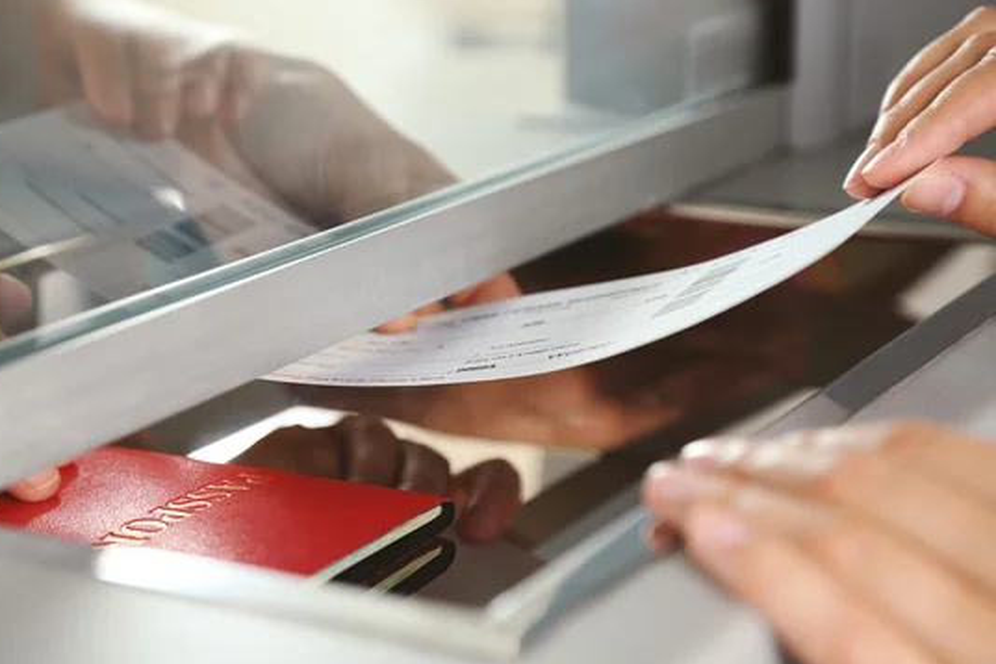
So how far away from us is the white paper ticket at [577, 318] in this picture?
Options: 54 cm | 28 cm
54 cm
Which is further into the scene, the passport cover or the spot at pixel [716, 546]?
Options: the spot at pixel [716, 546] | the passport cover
the passport cover
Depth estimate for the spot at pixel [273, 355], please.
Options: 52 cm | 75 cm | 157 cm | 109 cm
52 cm
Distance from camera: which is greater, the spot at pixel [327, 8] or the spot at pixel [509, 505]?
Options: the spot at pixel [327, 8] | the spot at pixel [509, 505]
the spot at pixel [327, 8]
